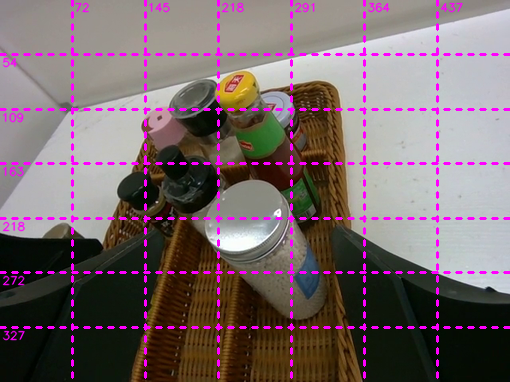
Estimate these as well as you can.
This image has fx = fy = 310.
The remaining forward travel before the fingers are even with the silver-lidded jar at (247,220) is 38 millimeters.
